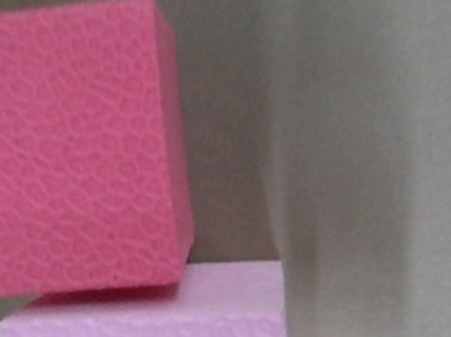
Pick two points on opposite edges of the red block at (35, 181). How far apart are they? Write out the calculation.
Physical size ≈ 5.9 cm
Endpoints: (18, 12), (47, 295)
Apparent size = √((47 − 18)² + (295 − 12)²) = 284 px
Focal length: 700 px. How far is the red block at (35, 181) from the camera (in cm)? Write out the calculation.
Distance from the camera = focal length × physical size / apparent size = 700 × 5.9 / 284 = 14.5 cm
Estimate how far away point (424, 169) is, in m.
0.19
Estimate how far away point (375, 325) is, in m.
0.20
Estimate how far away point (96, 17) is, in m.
0.15
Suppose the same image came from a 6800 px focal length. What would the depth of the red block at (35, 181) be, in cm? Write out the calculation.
Distance from the camera = focal length × physical size / apparent size = 6800 × 5.9 / 284 = 141.3 cm
